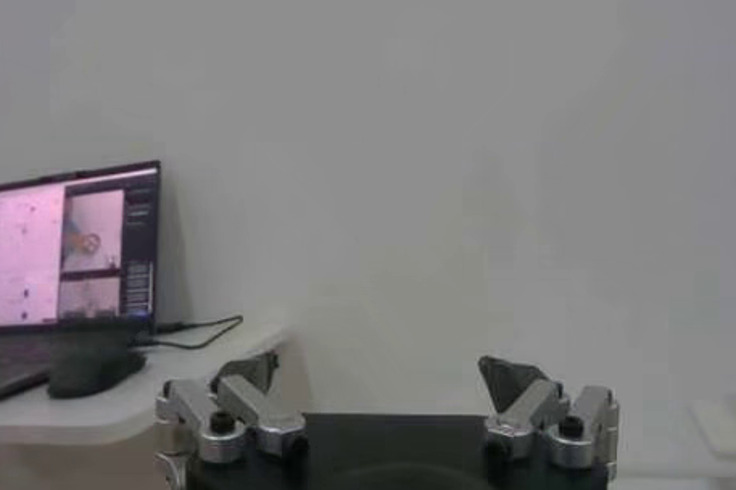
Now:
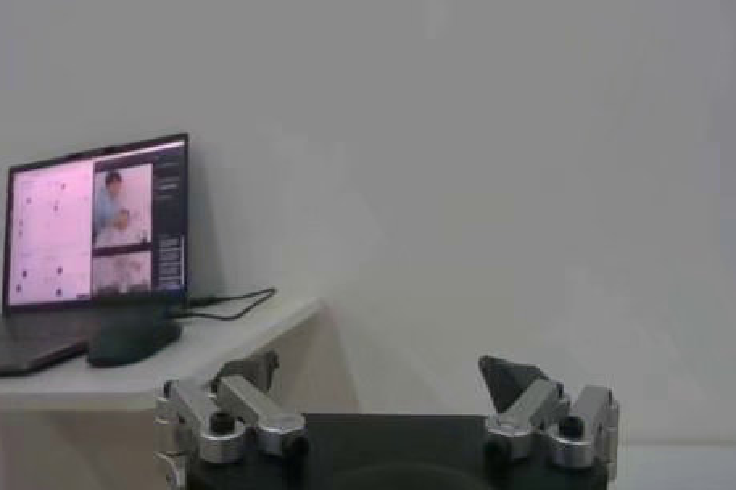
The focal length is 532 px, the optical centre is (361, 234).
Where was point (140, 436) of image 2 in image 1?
[103, 461]
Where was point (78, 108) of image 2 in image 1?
[51, 132]
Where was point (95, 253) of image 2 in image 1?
[63, 277]
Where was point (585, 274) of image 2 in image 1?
[543, 309]
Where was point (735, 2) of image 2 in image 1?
[682, 56]
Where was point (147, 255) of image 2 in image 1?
[115, 281]
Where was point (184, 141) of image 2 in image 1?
[157, 168]
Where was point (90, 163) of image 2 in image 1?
[61, 187]
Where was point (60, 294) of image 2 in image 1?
[25, 317]
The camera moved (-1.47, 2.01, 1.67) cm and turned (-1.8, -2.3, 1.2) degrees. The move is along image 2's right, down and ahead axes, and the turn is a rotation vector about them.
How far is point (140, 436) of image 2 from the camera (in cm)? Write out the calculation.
In image 1: (103, 461)
Lens distortion: small
Corrected for the turn = (103, 461) rotated by (1.8, 2.3, -1.2) degrees = (136, 443)
Parallax in y = 443 - 436 = 7 px, too small to triangulate
Estimated depth: about 85.4 cm
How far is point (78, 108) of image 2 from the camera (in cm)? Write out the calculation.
In image 1: (51, 132)
Lens distortion: small
Corrected for the turn = (51, 132) rotated by (1.8, 2.3, -1.2) degrees = (75, 123)
Parallax in y = 123 - 108 = 15 px
Pixels from centre = 123 - 234 = -111 px
Depth = (focal length * move down - pixels from centre * move ahead) / parallax = (532 * 2.01 - (-111) * 1.67) / 15 = (1069.32 - (-185.37)) / 15 = 1254.69 / 15 = 83.6 cm
